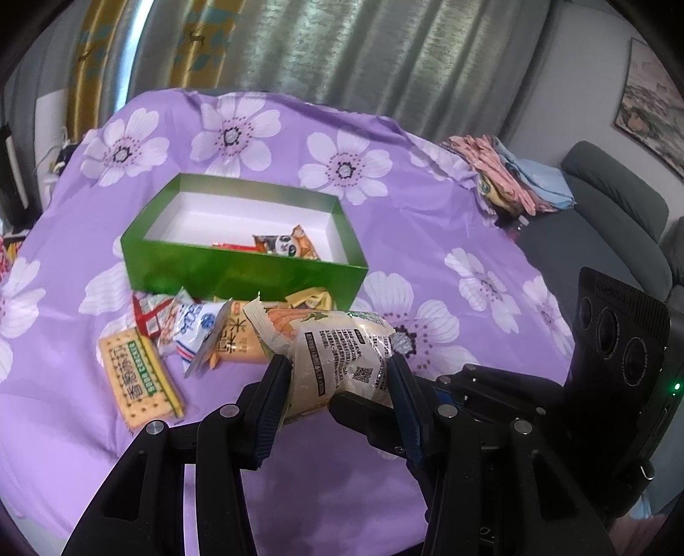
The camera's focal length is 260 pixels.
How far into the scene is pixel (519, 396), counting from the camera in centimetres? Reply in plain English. Estimated at 11.5cm.
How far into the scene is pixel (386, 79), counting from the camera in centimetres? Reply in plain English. Estimated at 83.7cm.
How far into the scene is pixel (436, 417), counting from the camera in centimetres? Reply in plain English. Estimated at 7.5cm.
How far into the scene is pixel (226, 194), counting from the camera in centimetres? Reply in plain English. Estimated at 37.4cm.
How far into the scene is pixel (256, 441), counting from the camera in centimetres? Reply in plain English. Estimated at 6.8cm.
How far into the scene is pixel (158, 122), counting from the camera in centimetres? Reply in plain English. Estimated at 41.9cm.
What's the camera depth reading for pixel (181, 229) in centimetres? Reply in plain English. 34.0cm, roughly.
